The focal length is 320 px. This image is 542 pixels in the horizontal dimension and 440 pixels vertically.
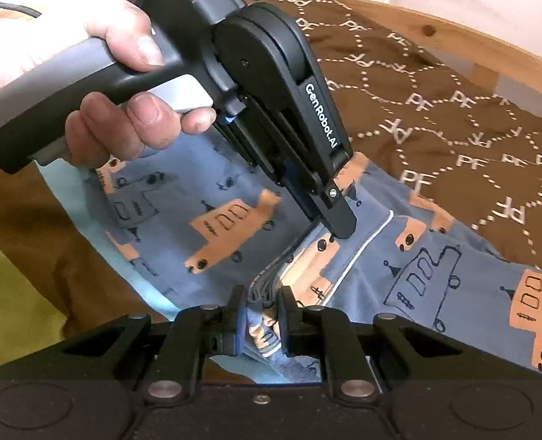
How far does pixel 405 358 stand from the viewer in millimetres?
64

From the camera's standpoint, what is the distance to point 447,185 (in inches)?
10.92

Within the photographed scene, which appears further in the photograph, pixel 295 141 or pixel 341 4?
pixel 341 4

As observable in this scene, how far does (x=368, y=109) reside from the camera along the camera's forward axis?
0.34 metres

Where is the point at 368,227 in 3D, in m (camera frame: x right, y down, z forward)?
(0.071, 0.006, 0.233)

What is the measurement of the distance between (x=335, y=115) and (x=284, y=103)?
0.02 metres

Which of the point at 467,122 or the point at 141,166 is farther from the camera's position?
the point at 467,122

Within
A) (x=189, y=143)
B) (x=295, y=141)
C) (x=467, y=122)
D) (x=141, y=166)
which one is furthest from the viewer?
(x=467, y=122)

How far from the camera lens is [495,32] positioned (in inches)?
15.47

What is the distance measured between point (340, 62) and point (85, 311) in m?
0.40

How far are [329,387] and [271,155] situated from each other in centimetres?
15.7

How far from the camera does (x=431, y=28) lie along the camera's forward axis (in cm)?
41.3

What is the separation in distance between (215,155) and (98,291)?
0.16m

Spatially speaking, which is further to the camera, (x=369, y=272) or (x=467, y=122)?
(x=467, y=122)

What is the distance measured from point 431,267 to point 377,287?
0.154 ft

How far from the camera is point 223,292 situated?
0.688 ft

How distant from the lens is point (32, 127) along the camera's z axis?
11.5cm

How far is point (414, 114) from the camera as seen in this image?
1.204ft

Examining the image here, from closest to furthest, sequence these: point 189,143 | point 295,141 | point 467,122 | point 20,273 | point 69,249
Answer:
1. point 295,141
2. point 20,273
3. point 69,249
4. point 189,143
5. point 467,122

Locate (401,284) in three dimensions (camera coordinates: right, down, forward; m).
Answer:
(0.089, 0.044, 0.210)

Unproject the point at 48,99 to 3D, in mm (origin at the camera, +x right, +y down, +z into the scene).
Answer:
(-97, -53, 113)

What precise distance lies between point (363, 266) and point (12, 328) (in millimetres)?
238

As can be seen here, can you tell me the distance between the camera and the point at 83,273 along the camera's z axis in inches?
7.62
